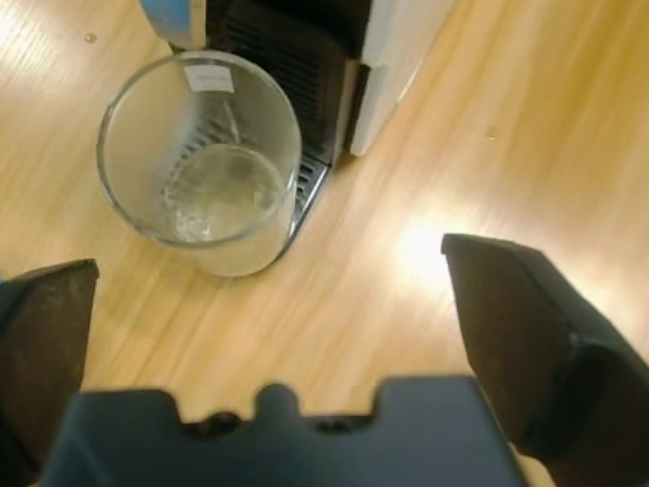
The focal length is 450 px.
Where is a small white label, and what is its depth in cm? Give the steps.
Position in the image: (209, 76)
Endpoints: (188, 79), (232, 79)
Apparent size = 232 - 188 = 44 px
Physical size ≈ 1.7 cm
Distance = focal length * physical size / apparent size = 450 * 1.7 / 44 = 17.4 cm
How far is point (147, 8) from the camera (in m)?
0.123
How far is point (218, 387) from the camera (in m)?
0.252
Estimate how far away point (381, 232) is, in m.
0.259
